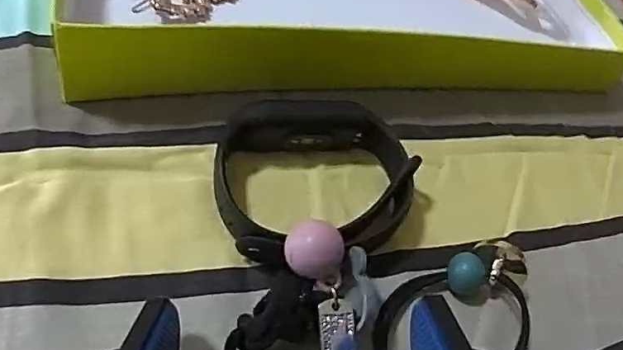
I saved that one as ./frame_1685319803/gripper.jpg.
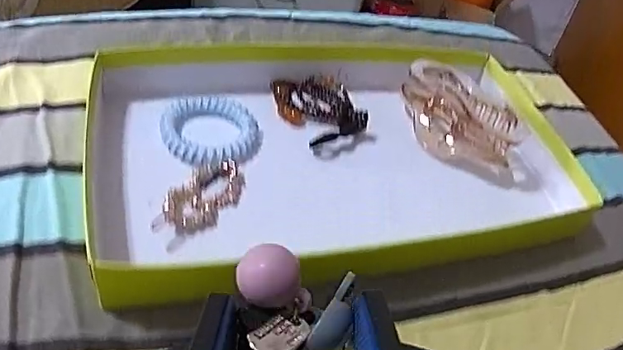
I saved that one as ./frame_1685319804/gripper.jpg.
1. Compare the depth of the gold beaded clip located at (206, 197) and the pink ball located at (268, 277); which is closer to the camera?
The pink ball
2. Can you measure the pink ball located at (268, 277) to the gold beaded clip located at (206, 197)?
About 14.4 cm
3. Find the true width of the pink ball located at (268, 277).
About 1.4 cm
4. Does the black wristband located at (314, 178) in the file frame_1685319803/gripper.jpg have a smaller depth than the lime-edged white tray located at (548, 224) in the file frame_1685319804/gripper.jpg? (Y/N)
Y
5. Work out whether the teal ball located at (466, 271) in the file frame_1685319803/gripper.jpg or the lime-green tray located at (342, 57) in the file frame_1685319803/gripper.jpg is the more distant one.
The lime-green tray
